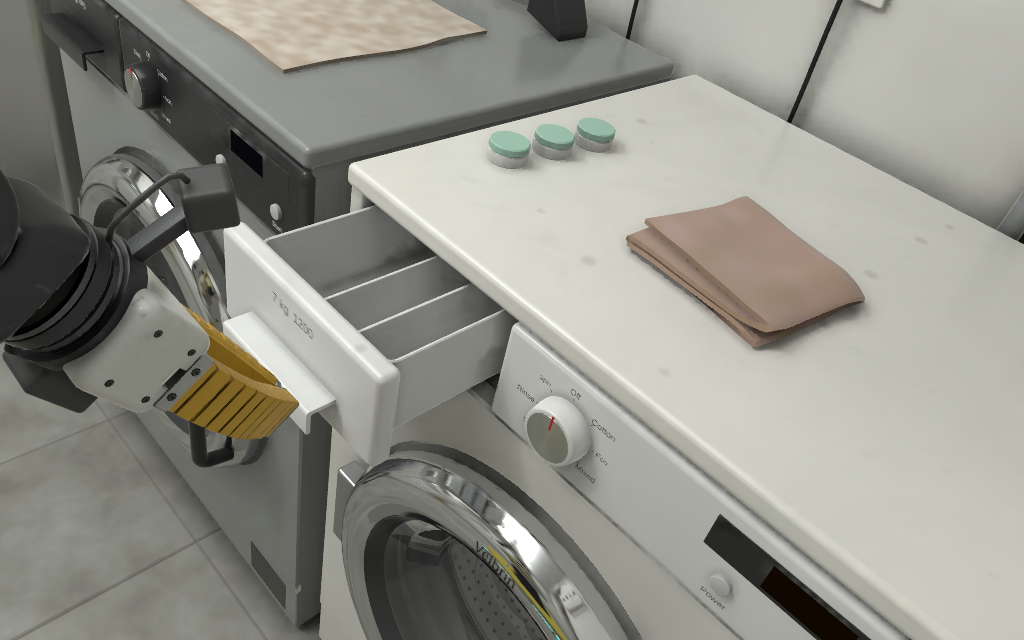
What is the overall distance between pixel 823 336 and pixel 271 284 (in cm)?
43.5

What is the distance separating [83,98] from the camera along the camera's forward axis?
3.502 feet

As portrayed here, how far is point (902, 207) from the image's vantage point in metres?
0.837

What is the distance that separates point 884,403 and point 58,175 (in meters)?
1.237

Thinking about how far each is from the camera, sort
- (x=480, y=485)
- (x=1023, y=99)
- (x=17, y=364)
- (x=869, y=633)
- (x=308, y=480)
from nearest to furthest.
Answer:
(x=17, y=364) < (x=869, y=633) < (x=480, y=485) < (x=1023, y=99) < (x=308, y=480)

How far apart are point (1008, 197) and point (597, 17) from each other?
1.963ft

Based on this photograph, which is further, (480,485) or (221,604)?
(221,604)

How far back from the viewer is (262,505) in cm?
112.0

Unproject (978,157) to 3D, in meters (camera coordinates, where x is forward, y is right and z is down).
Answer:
(0.859, 0.512, -0.178)

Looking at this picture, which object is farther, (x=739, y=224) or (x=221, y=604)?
(x=221, y=604)

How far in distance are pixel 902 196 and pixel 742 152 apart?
18.1 centimetres

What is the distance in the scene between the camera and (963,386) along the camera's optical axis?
23.96 inches

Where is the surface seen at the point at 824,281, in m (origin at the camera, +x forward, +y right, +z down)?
(0.645, 0.258, -0.032)

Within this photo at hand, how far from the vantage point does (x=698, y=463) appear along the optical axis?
0.514 m

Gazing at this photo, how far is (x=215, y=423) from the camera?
1.366ft

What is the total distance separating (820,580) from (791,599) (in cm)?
2.9

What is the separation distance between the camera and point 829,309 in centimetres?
63.1

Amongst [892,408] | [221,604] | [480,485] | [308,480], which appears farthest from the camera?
[221,604]

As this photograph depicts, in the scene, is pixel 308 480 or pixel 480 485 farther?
pixel 308 480

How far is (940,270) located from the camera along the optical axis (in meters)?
0.746

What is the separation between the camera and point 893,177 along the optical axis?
2.933 ft

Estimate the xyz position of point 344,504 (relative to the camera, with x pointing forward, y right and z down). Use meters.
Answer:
(0.883, -0.189, 0.208)

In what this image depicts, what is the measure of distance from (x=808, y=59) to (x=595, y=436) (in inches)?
24.76
